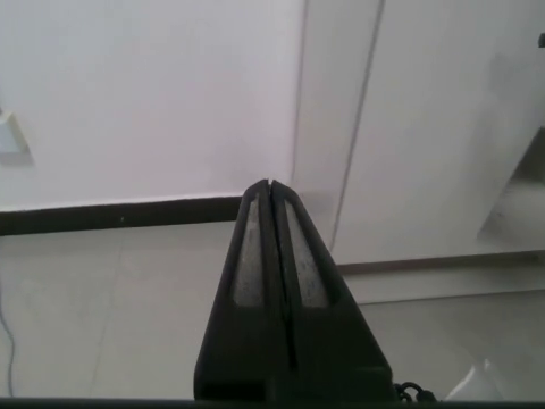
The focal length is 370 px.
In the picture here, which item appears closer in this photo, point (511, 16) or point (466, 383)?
point (511, 16)

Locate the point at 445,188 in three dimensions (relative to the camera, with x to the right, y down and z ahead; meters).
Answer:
(0.221, -0.021, 0.499)

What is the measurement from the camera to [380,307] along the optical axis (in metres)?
0.669

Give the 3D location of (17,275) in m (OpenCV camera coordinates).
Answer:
(-0.479, 0.133, 0.645)

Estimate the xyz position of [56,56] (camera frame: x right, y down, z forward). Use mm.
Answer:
(-327, -224, 526)

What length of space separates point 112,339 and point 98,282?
119 mm

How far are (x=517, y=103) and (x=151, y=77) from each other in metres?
0.490

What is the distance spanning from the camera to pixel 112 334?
0.589m

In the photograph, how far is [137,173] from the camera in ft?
2.204

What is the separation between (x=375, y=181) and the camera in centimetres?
46.8

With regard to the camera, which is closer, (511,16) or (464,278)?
(511,16)

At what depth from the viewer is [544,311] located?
69.9 cm

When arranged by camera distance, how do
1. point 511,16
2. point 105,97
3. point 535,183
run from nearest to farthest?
point 511,16
point 105,97
point 535,183

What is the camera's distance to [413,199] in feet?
1.646

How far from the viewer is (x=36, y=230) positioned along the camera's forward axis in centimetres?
69.6

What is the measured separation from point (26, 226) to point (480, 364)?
850 millimetres

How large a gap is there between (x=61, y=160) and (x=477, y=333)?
0.783m

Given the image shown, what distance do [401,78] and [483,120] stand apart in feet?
0.411

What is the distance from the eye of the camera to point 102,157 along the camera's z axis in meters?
0.639

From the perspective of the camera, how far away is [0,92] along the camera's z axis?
1.771ft

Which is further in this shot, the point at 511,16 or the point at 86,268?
the point at 86,268

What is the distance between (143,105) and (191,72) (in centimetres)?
9.7

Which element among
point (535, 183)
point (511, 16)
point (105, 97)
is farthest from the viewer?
point (535, 183)
